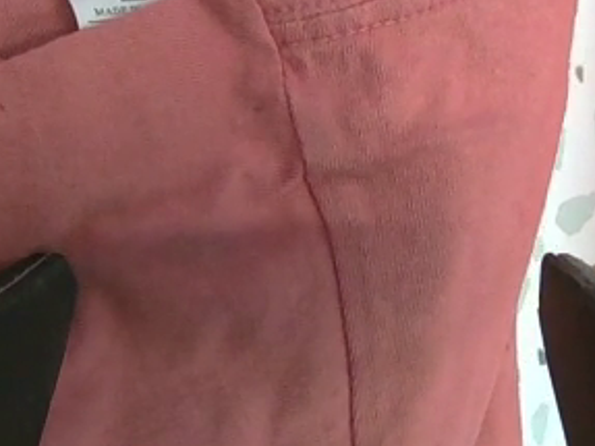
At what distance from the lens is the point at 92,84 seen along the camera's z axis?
0.142 meters

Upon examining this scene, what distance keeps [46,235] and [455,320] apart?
8.7cm

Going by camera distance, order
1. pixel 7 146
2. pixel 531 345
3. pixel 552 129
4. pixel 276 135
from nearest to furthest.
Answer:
pixel 7 146 < pixel 276 135 < pixel 552 129 < pixel 531 345

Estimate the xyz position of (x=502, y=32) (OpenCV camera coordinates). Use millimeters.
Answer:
(45, -42, 172)

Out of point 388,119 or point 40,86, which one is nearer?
point 40,86

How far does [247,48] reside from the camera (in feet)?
0.501

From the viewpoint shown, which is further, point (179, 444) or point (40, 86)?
point (179, 444)

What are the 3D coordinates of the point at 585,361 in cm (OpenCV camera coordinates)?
(4.3, 2.1, 12.1)

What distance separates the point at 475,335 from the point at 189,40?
0.091 metres

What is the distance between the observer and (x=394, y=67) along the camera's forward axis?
16.1cm

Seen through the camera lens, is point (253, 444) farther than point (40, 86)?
Yes

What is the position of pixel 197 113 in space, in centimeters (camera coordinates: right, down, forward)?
(-1.8, -2.1, 15.1)

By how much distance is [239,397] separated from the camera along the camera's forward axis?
0.165m

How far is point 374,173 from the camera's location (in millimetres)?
166

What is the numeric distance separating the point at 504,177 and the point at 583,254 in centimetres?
8.1

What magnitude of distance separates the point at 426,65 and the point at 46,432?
100 millimetres

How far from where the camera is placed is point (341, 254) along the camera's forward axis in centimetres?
16.8

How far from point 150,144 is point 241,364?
0.048 meters

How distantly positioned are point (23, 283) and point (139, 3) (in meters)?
0.055

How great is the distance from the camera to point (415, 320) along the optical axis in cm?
17.5

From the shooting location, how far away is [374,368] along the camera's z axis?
175 millimetres

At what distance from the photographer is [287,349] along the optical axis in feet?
0.550

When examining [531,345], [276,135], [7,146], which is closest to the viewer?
[7,146]
